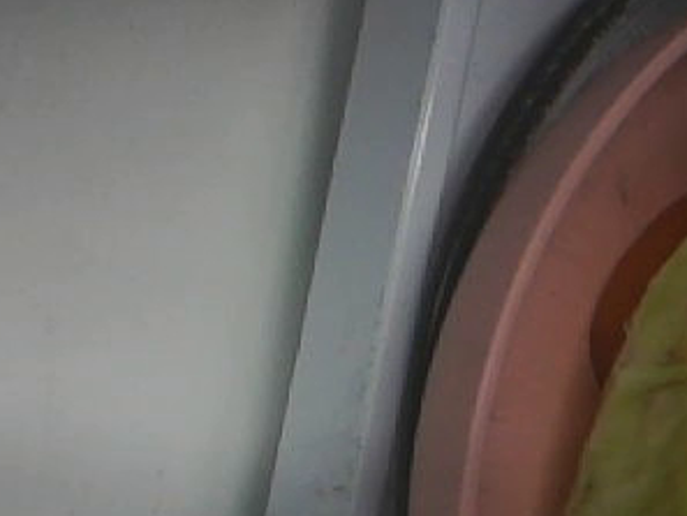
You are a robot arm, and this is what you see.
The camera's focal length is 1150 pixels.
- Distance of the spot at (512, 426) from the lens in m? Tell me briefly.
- Approximately 0.222 metres.
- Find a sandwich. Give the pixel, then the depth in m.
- I'd need a view that shows the sandwich, and this one doesn't.
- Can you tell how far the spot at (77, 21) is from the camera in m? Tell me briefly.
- Around 0.231 metres.
